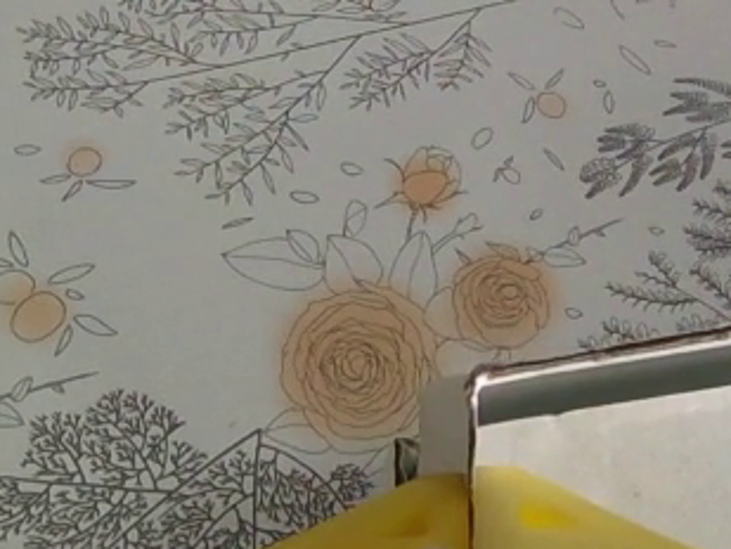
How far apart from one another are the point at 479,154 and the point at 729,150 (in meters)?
0.081

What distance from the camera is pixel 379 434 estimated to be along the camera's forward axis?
230 millimetres

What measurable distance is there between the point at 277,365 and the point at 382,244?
4.2 cm

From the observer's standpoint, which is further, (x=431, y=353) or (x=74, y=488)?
(x=431, y=353)

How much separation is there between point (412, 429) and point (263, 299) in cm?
5.0

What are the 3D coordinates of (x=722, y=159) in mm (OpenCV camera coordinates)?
(109, -35, 271)

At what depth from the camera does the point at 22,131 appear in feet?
0.810

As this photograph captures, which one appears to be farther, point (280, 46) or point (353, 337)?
point (280, 46)

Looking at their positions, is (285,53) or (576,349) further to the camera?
(285,53)

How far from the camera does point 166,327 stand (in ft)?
0.765

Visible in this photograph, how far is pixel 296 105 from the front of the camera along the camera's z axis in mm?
260

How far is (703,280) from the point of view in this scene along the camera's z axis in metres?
0.255

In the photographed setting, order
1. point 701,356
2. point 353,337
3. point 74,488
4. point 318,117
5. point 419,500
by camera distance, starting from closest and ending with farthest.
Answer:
point 419,500 < point 701,356 < point 74,488 < point 353,337 < point 318,117

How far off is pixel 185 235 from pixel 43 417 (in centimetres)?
5.4

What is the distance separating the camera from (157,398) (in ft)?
0.744

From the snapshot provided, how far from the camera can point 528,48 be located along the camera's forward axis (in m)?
0.277

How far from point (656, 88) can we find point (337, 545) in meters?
0.234

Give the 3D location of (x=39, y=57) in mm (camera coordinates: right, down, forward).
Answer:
(-88, -59, 255)

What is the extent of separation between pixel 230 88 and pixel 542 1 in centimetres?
10.4

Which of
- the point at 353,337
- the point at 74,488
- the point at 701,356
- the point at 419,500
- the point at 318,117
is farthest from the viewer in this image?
the point at 318,117

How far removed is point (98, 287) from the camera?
0.770 feet

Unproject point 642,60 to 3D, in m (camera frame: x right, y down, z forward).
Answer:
(0.088, -0.068, 0.281)

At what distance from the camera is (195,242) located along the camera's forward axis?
242 millimetres
